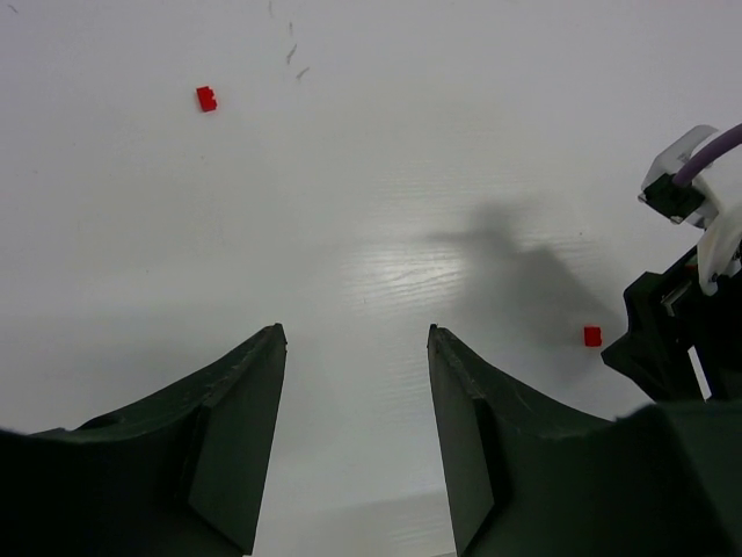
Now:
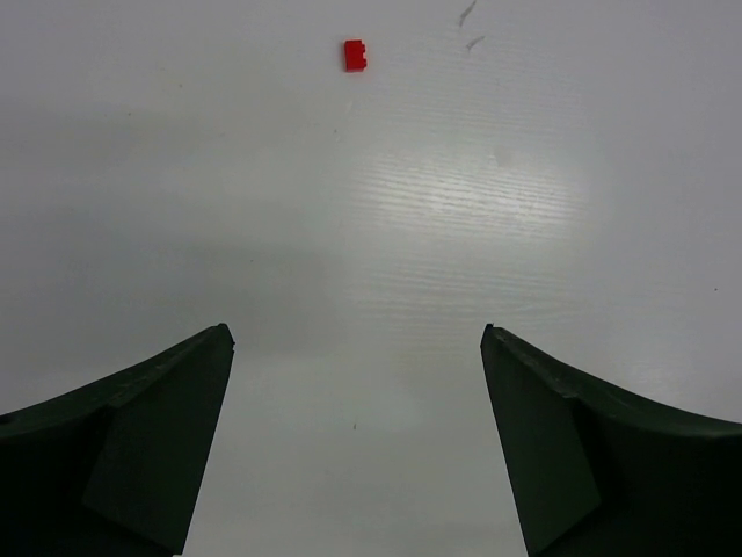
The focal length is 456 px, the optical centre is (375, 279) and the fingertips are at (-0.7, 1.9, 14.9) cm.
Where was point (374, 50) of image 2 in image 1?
[221, 92]
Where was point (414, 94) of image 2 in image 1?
[261, 119]
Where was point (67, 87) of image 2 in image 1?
out of view
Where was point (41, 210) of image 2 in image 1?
out of view
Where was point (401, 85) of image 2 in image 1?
[249, 114]
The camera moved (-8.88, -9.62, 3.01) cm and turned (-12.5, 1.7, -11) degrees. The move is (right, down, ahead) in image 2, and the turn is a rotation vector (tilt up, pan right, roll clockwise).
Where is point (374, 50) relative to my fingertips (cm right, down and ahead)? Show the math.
Same point in image 1: (221, 92)
Lens distortion: small
Corrected for the turn = (221, 92) rotated by (12.5, -1.7, 11) degrees = (239, -73)
Parallax in x = 239 - 374 = -135 px
Pixels from centre = 239 - 375 = -136 px
Depth = (focal length * move right - pixels from centre * move ahead) / parallax = (456 * (-8.88) - (-136) * 3.01) / (-135) = (-4049.28 - (-409.36)) / (-135) = -3639.92 / (-135) = 27.0 cm
Right of the camera = (x - centre x) * depth / focal length = (374 - 375) * 27.0 / 456 = -0.1 cm
Down from the camera = (y - centre y) * depth / focal length = (50 - 279) * 27.0 / 456 = -13.6 cm
Offset = (right, down, depth) - fingertips = (-0.1, -13.6, 27.0) - (-0.7, 1.9, 14.9) = (0.6, -15.5, 12.1) cm
Would the fingertips close on that exact spot? no
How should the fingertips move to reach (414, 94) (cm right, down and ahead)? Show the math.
Same point in image 1: (261, 119)
Lens distortion: small
Corrected for the turn = (261, 119) rotated by (12.5, -1.7, 11) degrees = (279, -29)
Parallax in x = 279 - 414 = -135 px
Pixels from centre = 279 - 375 = -96 px
Depth = (focal length * move right - pixels from centre * move ahead) / parallax = (456 * (-8.88) - (-96) * 3.01) / (-135) = (-4049.28 - (-288.96)) / (-135) = -3760.32 / (-135) = 27.9 cm
Right of the camera = (x - centre x) * depth / focal length = (414 - 375) * 27.9 / 456 = 2.4 cm
Down from the camera = (y - centre y) * depth / focal length = (94 - 279) * 27.9 / 456 = -11.3 cm
Offset = (right, down, depth) - fingertips = (2.4, -11.3, 27.9) - (-0.7, 1.9, 14.9) = (3.1, -13.2, 13.0) cm
Would the fingertips close on that exact spot? no
